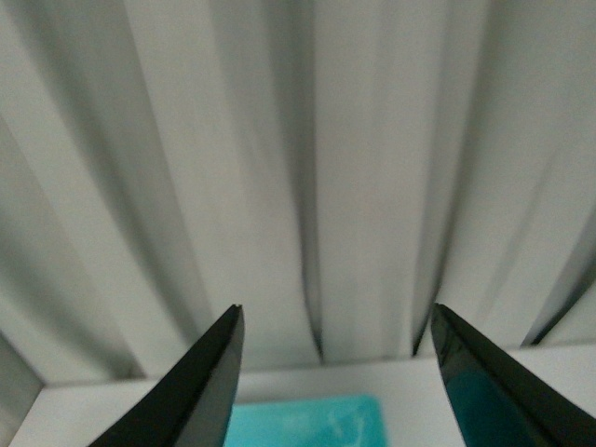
### From the jaws, how far left or right is the teal bin at x=346, y=421 in m? Leave out the unit. Count right as positive.
+0.040

### find the forward offset of the teal bin at x=346, y=421 from the fingertips along the tool axis
[m] Leave out the unit.
0.142

